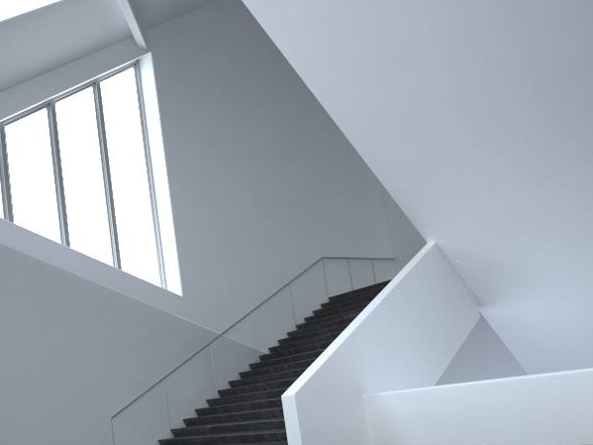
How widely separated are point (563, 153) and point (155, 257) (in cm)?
1067

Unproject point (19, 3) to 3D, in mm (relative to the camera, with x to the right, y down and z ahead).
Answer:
(-5110, -4030, 16161)

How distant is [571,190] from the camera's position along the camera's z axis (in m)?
13.0

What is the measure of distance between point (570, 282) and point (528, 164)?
3392 mm

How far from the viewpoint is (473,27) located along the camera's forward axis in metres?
11.1

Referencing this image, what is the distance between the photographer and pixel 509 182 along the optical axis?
45.1 feet

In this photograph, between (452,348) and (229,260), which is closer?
(452,348)

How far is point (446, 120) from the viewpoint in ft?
43.4

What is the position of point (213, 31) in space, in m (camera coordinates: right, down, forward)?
(-2.14, -4.90, 22.63)

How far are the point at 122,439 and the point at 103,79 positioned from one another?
8.16m

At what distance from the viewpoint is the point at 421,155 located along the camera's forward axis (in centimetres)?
1454

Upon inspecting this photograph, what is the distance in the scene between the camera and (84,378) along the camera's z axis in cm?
1730

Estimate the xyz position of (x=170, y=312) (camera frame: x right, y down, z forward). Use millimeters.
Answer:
(-2791, 2000, 19370)

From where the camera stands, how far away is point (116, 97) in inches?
805

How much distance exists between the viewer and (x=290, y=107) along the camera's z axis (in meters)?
24.3

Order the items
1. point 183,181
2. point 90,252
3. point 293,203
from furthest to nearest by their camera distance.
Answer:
1. point 293,203
2. point 183,181
3. point 90,252

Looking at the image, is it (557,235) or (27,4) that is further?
(27,4)

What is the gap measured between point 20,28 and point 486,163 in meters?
8.90

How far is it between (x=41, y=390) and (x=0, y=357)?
41.4 inches

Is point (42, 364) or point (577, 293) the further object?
point (42, 364)

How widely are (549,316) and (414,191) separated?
3911 mm

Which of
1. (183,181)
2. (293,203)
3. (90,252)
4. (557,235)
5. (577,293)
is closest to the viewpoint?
(557,235)

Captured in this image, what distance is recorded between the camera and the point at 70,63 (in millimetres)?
18899
